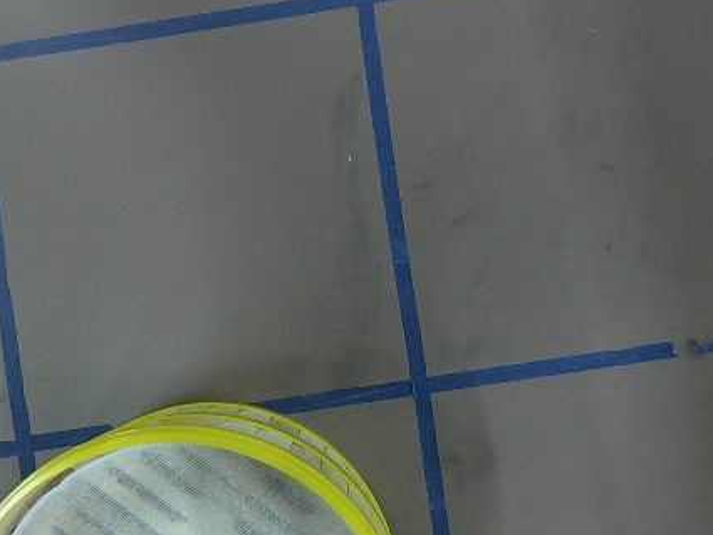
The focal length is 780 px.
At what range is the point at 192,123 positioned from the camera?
474mm

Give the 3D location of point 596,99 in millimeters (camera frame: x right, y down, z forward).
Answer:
(144, -101, 478)

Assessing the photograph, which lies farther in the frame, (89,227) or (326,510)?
(89,227)

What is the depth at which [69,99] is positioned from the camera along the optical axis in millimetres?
473

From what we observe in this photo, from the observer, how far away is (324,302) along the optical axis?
472 millimetres

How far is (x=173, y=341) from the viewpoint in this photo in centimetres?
46.9

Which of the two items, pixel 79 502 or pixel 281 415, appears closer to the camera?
pixel 79 502

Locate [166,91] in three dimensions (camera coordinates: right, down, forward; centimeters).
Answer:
(-11.6, -10.7, 47.4)

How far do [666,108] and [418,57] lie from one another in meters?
0.152

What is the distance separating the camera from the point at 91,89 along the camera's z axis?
474 millimetres

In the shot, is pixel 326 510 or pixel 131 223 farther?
pixel 131 223

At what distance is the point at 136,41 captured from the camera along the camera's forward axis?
475 mm

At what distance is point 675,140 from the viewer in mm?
478

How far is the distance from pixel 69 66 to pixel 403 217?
0.224 metres

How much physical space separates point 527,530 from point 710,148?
0.256 meters

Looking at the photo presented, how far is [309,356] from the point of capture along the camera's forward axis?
18.51 inches

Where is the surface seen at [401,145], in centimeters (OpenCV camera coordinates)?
(2.7, -7.4, 47.6)

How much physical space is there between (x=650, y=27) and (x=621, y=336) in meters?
0.187

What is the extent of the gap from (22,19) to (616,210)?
14.96 inches

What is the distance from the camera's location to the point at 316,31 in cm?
47.7

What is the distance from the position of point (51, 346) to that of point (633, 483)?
0.365 meters
